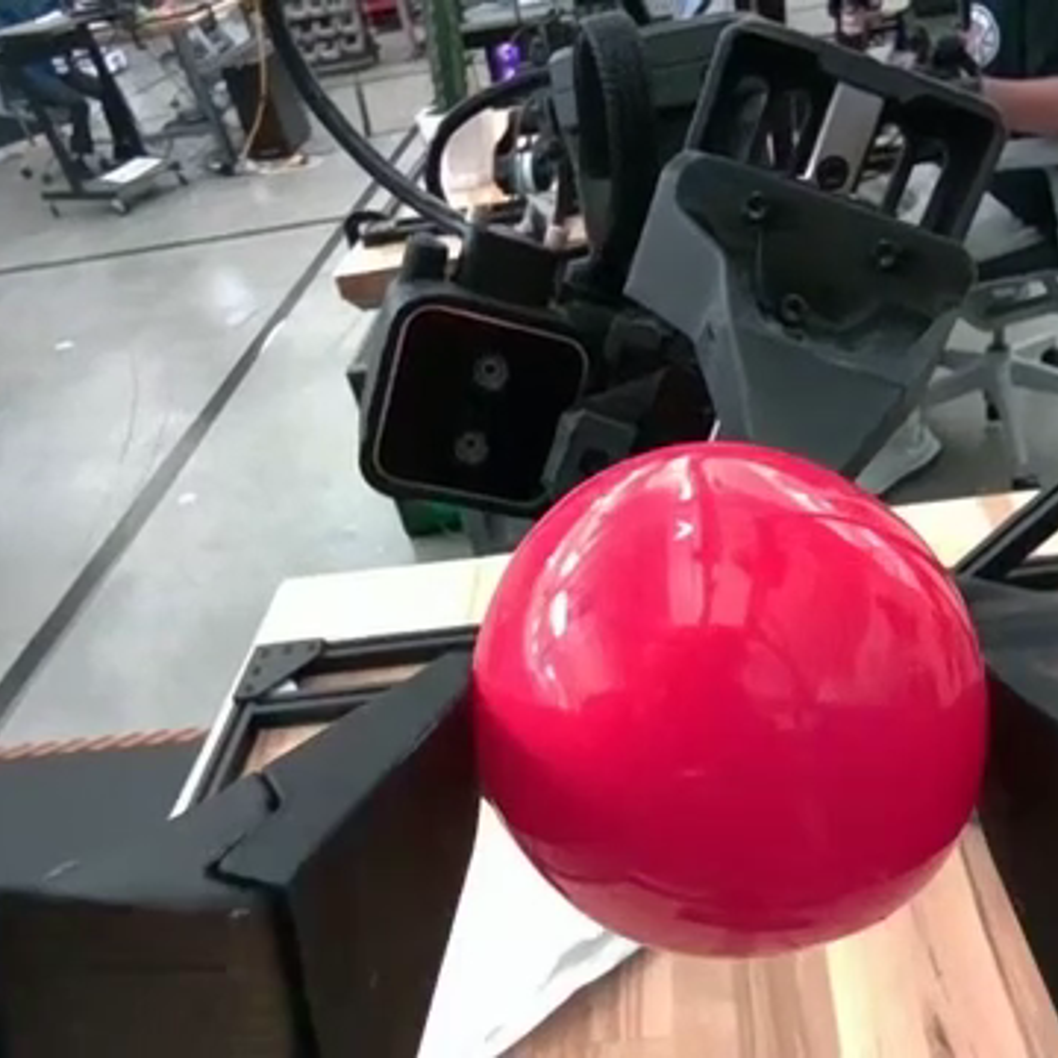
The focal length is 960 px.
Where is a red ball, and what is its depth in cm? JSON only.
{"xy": [730, 692], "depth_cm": 8.9}
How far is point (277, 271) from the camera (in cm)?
456.4
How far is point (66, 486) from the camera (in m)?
3.16
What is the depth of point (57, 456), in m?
3.36
